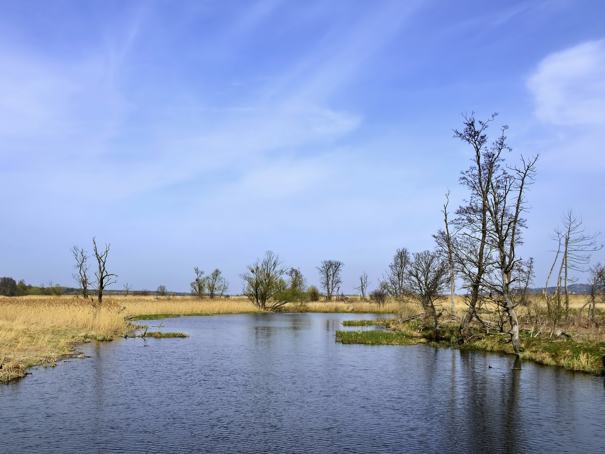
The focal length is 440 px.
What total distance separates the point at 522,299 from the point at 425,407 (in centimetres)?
1661

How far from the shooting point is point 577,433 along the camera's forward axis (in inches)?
449

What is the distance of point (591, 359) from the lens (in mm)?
19700

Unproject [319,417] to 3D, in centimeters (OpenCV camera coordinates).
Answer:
(46, 535, 1243)

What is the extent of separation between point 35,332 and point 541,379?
85.5 ft

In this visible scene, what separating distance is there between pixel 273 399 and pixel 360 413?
296 centimetres

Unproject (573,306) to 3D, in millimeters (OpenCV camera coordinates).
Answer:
(32885, 9649, 54302)

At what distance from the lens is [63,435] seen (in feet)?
34.2

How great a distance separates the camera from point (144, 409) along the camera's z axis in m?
12.9

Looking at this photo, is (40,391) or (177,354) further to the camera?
(177,354)

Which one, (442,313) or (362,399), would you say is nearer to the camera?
(362,399)

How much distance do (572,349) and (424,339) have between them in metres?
10.9

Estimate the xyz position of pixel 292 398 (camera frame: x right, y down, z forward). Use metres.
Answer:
(-0.32, 5.62, 14.48)

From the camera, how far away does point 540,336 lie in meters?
24.8

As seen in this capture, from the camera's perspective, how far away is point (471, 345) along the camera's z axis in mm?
27791

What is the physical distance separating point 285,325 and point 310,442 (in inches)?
1333

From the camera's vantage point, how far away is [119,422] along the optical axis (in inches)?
457

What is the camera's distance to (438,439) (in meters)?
10.8

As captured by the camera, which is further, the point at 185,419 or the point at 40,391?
the point at 40,391

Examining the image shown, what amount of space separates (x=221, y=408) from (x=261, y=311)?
55727 mm

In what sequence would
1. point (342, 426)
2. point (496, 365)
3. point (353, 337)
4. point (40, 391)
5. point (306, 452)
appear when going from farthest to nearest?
1. point (353, 337)
2. point (496, 365)
3. point (40, 391)
4. point (342, 426)
5. point (306, 452)

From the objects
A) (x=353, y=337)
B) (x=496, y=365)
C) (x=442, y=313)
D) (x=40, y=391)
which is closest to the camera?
(x=40, y=391)

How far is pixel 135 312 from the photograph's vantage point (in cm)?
4647
